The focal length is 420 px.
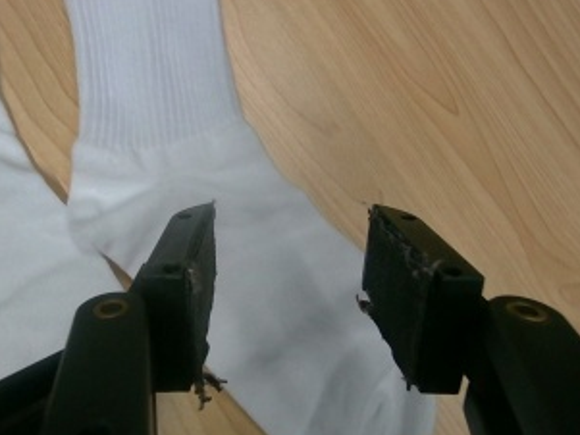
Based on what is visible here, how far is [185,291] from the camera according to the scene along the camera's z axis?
72 mm

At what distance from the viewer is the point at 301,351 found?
0.608 ft

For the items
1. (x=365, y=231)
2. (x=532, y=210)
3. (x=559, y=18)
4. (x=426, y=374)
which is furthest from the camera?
(x=559, y=18)

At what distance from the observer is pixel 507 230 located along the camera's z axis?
216 millimetres

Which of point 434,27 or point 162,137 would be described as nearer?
point 162,137

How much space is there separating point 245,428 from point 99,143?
5.46 inches

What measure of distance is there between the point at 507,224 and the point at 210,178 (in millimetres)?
147

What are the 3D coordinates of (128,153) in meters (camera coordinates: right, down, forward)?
(-0.072, -0.029, 0.181)

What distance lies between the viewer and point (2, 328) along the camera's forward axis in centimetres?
15.9

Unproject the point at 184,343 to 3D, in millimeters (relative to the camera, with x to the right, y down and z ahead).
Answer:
(-19, 22, 72)

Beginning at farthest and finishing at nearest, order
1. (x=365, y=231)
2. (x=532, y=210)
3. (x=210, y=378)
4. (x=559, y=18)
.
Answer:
(x=559, y=18), (x=532, y=210), (x=365, y=231), (x=210, y=378)

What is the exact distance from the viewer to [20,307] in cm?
16.1

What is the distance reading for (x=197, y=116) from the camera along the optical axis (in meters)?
0.191

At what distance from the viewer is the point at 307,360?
7.30 inches

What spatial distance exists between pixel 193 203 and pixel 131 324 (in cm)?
12.4

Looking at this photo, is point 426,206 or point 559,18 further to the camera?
point 559,18

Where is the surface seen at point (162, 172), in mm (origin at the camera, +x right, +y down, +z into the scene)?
(-57, -20, 183)

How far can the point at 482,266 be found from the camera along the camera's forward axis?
0.688 ft

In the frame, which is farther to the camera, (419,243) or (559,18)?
(559,18)

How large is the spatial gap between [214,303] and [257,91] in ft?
0.331

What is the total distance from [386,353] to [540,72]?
17.0 centimetres

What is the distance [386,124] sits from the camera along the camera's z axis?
0.693 feet

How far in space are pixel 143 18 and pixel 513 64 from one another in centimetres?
19.1
